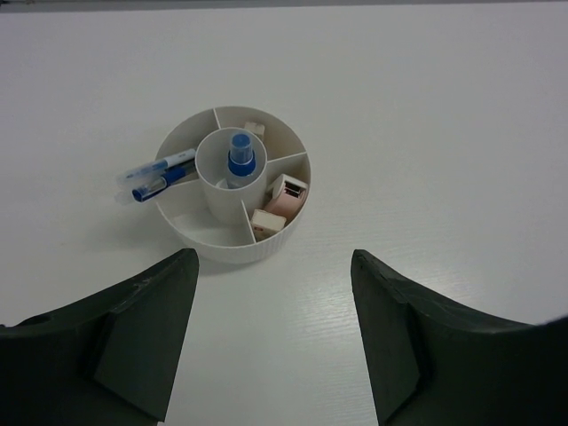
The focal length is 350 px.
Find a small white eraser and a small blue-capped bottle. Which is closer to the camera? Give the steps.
Small white eraser: pixel (267, 224), depth ≈ 31.8 cm
Small blue-capped bottle: pixel (241, 164), depth ≈ 28.1 cm
Depths: 28.1 < 31.8
Closer to the camera: small blue-capped bottle
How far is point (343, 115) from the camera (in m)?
0.463
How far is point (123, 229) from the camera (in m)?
0.382
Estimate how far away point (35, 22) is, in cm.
48.3
